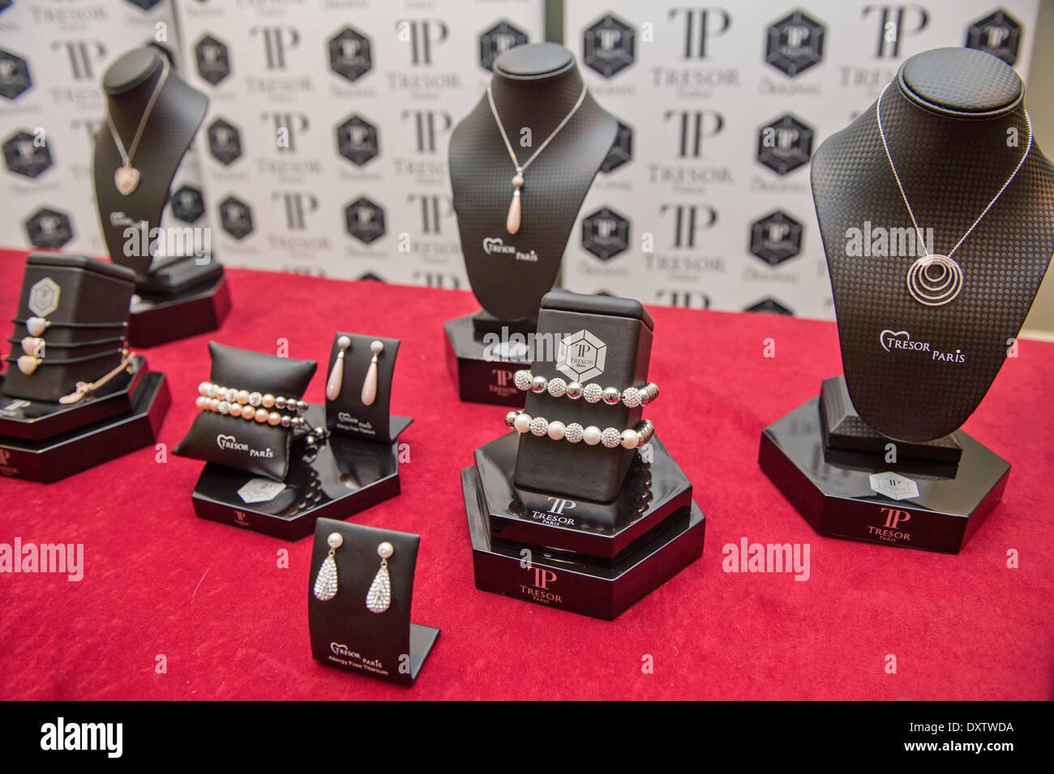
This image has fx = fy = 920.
- the silver necklace chain at (902, 186) grip opening: 106 mm
- the pendant display stand at (541, 201) real-world length: 284 mm
- est. length of the black jewelry display bust at (902, 339): 304 mm
- depth at the silver chain necklace at (944, 263): 551 mm
